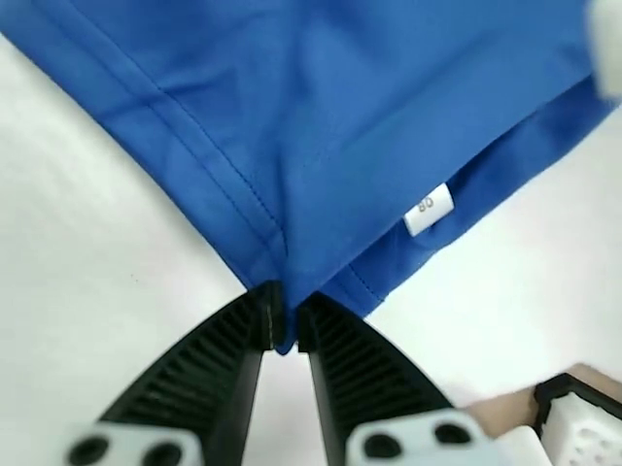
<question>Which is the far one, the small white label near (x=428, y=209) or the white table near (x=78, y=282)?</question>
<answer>white table</answer>
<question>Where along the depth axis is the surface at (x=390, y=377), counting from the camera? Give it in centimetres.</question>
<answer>9.2</answer>
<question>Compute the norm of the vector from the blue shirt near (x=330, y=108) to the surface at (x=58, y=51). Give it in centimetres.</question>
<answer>9.1</answer>
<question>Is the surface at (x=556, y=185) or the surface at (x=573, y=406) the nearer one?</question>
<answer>surface at (x=556, y=185)</answer>
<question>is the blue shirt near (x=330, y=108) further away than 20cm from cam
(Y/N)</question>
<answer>N</answer>
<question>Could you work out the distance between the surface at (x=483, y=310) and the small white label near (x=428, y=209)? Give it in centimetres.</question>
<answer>5.7</answer>
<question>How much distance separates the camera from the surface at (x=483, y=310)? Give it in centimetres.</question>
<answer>17.7</answer>
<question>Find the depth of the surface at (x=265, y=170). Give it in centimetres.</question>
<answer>15.2</answer>
